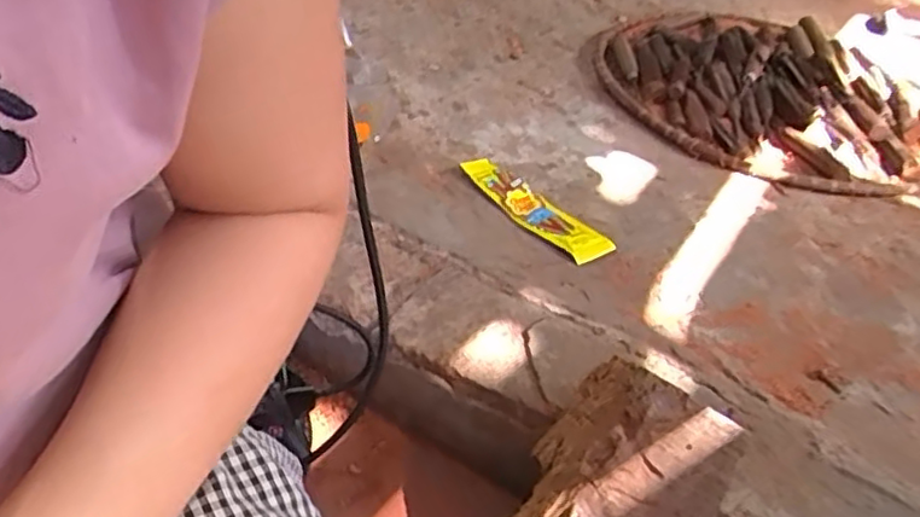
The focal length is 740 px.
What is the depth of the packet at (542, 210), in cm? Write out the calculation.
Edge pixels: (461, 162), (601, 257)
Real span ≈ 17.7 cm
Apparent span = sqrt((601 - 461)^2 + (257 - 162)^2) = 169 px
Depth = focal length * real span / apparent span = 740 * 17.7 / 169 = 77.5 cm
